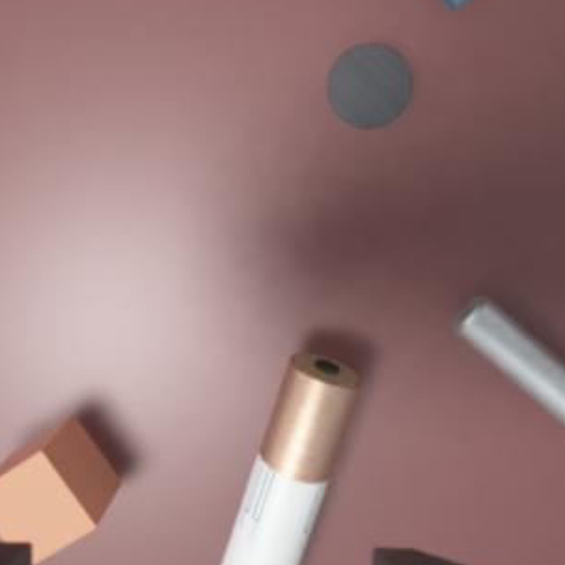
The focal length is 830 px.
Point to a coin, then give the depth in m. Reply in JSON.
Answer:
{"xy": [370, 86], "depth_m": 0.221}

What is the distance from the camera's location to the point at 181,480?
25.6cm

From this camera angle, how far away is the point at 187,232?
23.7 cm

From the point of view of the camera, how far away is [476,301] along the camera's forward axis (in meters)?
0.228

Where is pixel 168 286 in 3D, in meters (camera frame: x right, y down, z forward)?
(-0.033, 0.001, 0.241)

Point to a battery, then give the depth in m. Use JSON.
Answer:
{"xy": [289, 478], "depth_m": 0.229}

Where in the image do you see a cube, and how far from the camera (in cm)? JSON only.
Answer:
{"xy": [49, 489], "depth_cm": 23.1}

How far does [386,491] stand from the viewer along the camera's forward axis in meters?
0.250

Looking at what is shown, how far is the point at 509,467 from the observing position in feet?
0.803

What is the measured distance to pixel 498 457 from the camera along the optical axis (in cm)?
24.4

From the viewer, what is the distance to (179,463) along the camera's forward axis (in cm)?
25.4

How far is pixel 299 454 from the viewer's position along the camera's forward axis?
22.7 centimetres
